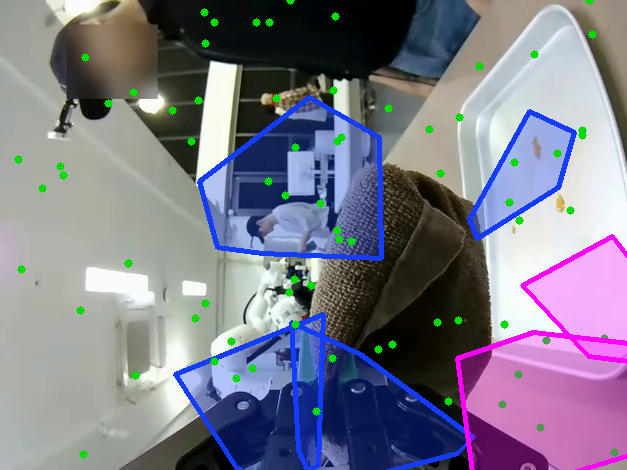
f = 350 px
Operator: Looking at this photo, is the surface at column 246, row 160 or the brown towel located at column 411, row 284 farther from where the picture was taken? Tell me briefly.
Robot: The surface at column 246, row 160 lies farther out.
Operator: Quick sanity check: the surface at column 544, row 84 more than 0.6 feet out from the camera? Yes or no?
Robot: yes
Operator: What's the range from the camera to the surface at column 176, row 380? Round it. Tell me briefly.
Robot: Around 12 feet.
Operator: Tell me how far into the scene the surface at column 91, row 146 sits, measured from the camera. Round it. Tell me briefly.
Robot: Approximately 7 feet.
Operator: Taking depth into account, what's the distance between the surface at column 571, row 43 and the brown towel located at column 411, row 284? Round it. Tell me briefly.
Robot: Roughly 1 foot in a straight line.
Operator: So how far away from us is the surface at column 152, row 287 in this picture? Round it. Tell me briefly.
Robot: It's about 11 feet away.
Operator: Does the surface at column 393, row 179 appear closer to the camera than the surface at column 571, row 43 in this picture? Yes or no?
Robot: yes
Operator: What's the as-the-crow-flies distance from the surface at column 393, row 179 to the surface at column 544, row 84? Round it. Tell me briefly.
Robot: 1 foot or so.
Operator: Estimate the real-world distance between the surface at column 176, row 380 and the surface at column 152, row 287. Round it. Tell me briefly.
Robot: Around 4 feet.
